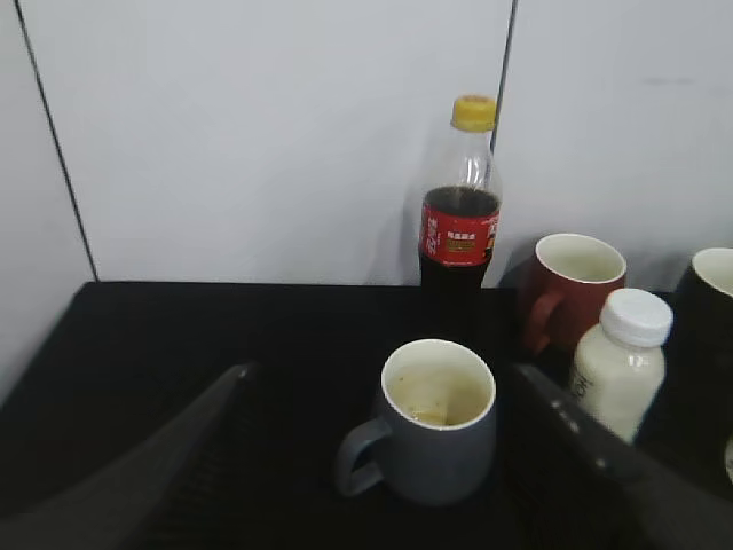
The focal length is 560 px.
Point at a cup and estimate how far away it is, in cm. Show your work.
Position in the image: (428, 435)
Edge pixels: (410, 499), (428, 340)
Apparent size = √((428 - 410)² + (499 - 340)²) = 160 px
Actual size ≈ 10.7 cm
Depth = focal length · actual size / apparent size = 560 · 10.7 / 160 = 37.5 cm
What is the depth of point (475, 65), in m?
0.474
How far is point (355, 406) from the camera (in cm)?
45.3
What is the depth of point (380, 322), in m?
0.539
